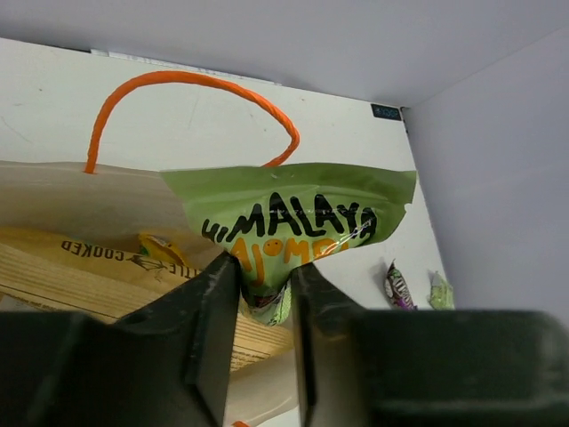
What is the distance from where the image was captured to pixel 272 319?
0.142 metres

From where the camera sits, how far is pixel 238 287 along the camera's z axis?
13.3cm

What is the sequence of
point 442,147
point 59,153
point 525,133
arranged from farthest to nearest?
1. point 442,147
2. point 525,133
3. point 59,153

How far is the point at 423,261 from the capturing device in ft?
2.514

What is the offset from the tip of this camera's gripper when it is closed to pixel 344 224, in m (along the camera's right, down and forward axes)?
(0.029, -0.014, -0.027)

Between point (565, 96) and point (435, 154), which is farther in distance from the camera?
point (435, 154)

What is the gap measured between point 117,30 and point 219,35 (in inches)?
5.18

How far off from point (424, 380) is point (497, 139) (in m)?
0.864

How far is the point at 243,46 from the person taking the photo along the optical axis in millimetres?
523

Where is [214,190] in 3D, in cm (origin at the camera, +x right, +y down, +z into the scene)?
(-2.3, -0.9, 12.6)

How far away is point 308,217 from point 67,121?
16.40 inches

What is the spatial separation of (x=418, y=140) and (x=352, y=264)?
0.429 m

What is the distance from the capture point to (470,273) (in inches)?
31.79

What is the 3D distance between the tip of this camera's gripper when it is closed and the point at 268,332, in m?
0.111

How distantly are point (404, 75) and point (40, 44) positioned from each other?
62.5 cm

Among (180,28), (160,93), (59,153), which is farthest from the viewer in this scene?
(160,93)

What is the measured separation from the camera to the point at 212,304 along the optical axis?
0.286 feet

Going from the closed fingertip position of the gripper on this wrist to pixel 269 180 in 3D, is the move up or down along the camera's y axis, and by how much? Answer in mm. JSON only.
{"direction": "up", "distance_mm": 30}

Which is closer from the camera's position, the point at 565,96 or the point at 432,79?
the point at 565,96

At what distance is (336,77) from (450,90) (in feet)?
1.064

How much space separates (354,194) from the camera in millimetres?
125

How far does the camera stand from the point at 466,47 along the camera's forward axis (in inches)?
25.44

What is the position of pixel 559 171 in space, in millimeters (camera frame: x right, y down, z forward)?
(542, -88, 663)

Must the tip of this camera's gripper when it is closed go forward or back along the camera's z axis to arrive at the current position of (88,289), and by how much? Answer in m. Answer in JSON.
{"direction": "forward", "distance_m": 0.043}

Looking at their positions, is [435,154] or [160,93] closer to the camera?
[160,93]

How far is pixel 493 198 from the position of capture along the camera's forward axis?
0.756 metres

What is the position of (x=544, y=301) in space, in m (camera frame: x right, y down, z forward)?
(0.542, 0.171, 0.701)
